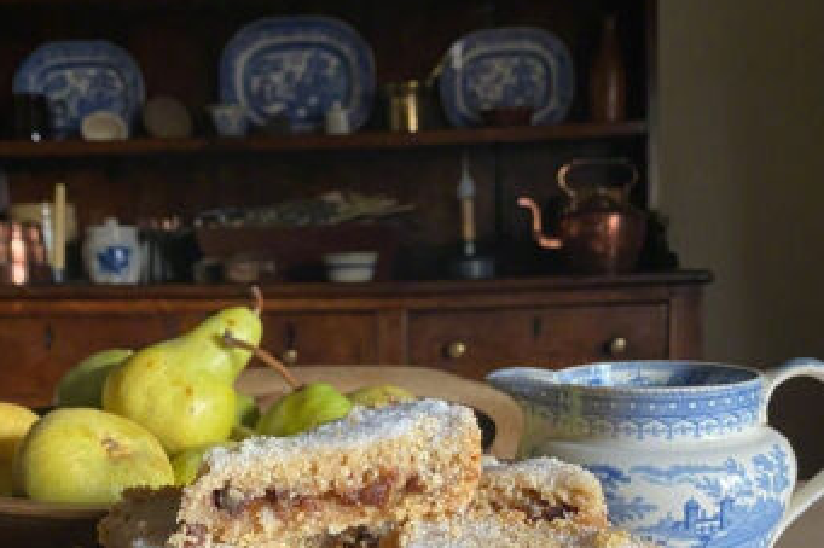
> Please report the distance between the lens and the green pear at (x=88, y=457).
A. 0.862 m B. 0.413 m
A
